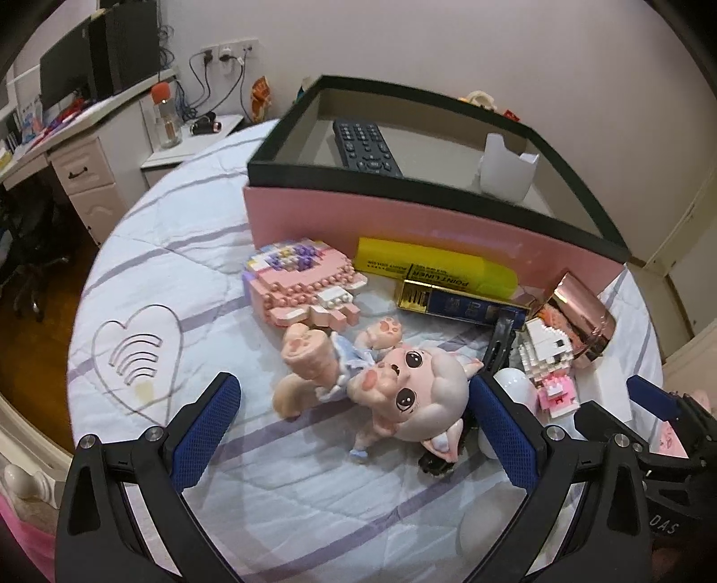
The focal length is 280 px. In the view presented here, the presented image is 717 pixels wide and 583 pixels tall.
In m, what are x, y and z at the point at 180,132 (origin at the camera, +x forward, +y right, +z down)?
(0.763, -0.648, -0.614)

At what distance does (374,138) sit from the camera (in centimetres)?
22.1

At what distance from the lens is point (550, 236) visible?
134 mm

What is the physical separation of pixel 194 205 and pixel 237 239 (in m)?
0.057

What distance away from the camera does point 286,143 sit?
17.3 cm

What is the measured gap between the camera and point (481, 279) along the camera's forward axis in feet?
0.486

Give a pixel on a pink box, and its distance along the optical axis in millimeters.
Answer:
(403, 211), 134 millimeters

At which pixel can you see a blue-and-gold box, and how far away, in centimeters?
(461,305), 13.8 centimeters

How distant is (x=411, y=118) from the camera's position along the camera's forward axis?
0.922 ft

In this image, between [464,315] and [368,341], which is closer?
[368,341]

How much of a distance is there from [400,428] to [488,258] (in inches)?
4.51

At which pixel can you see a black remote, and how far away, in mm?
(365,143), 214 mm

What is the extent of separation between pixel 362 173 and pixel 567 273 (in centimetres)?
13.3

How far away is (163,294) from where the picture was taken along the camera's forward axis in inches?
5.20

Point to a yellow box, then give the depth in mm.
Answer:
(430, 269), 148 mm

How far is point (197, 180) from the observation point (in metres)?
0.195

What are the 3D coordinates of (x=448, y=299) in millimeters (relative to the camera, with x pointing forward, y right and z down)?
(138, 50, 2)

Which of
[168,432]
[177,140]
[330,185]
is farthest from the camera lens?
[177,140]

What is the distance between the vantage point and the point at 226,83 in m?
0.785

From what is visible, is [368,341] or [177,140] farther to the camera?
[177,140]

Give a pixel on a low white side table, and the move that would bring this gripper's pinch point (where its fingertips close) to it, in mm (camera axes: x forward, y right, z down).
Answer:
[192,143], offset (628, -568, -574)

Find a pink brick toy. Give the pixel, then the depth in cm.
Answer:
[300,278], 12.1 cm

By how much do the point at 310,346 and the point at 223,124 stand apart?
1.132m
